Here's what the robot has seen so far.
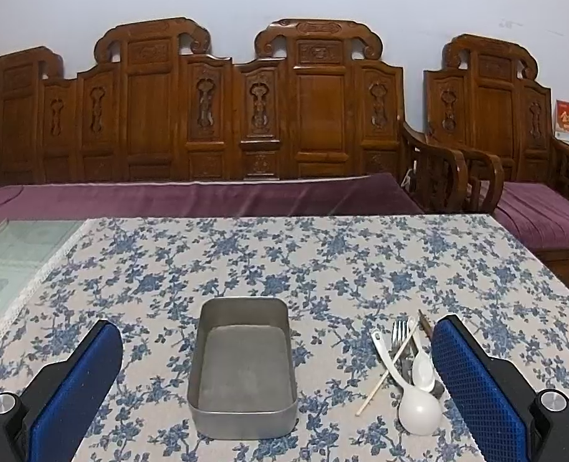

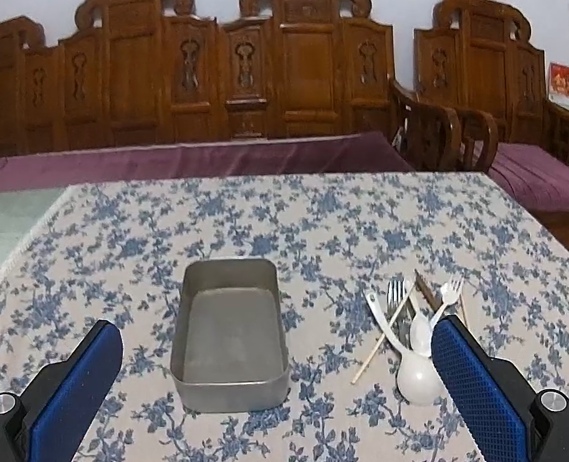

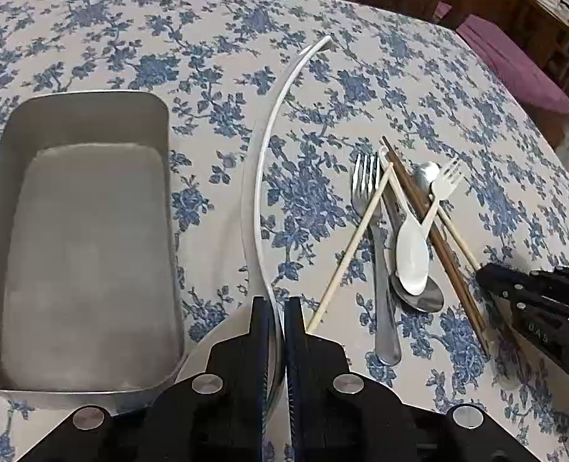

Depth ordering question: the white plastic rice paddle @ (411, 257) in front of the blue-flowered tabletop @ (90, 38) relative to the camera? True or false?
True.

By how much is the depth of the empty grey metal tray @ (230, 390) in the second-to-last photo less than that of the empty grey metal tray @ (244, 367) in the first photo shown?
144 mm.

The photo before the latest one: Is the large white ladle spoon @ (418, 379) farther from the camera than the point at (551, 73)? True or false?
False.

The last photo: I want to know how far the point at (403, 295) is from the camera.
About 267 mm.

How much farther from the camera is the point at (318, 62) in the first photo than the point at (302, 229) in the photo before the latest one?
750 mm.

